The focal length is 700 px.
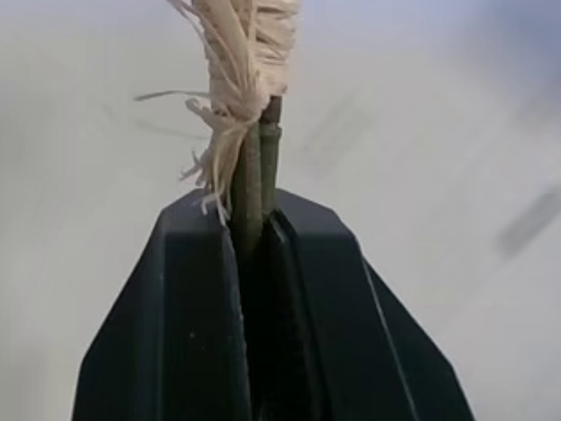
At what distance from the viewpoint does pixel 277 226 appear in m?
0.080

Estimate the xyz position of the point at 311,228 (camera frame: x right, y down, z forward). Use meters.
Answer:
(0.003, 0.002, 0.079)

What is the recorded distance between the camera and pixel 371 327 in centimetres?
7.0

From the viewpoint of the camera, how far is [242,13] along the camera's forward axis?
8.0 centimetres

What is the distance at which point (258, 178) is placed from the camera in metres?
0.083

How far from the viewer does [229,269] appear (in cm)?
7.3

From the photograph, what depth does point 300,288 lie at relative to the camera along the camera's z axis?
0.071 m

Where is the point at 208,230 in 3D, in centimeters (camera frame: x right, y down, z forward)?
(-0.8, 0.2, 7.7)

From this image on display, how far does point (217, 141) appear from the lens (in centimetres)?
8.5

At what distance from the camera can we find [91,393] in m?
0.064

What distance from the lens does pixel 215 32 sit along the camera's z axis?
82mm
